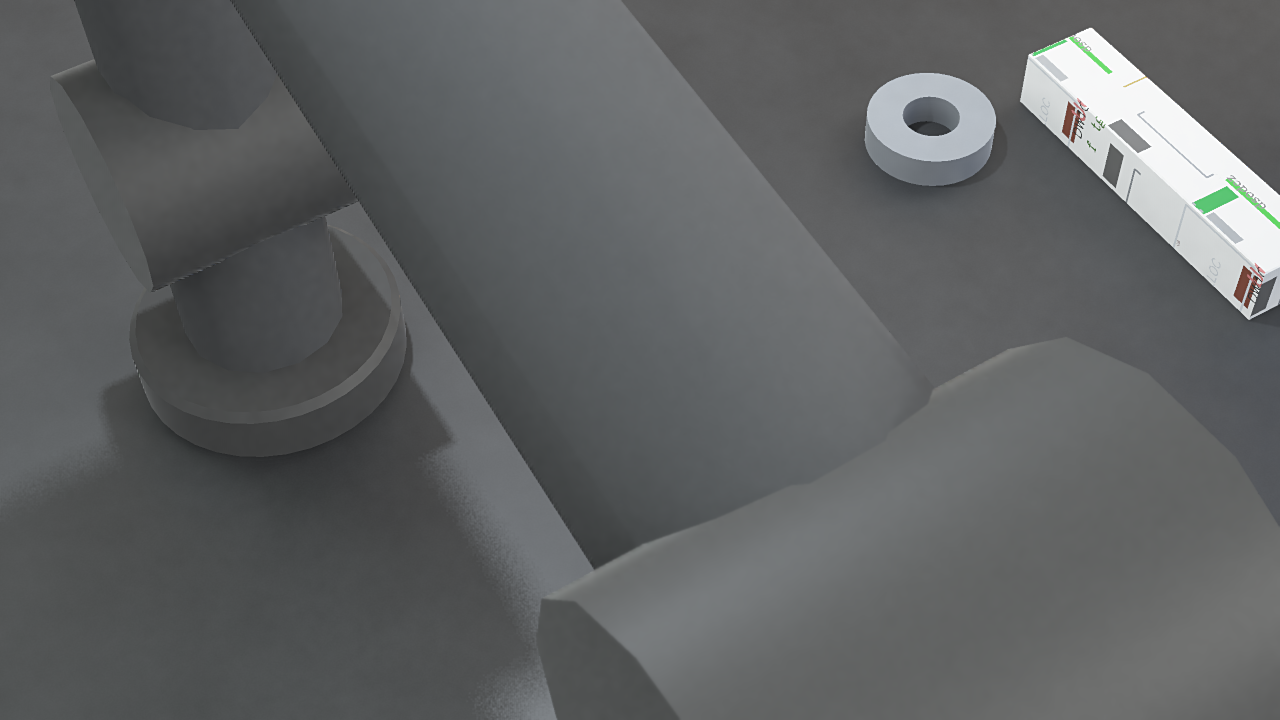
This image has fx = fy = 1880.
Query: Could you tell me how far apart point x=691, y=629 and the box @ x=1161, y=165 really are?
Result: About 0.749m.
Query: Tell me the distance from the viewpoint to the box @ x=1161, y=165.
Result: About 1.003m.
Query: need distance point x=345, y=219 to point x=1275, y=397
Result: About 0.501m.
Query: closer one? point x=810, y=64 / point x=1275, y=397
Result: Point x=1275, y=397.
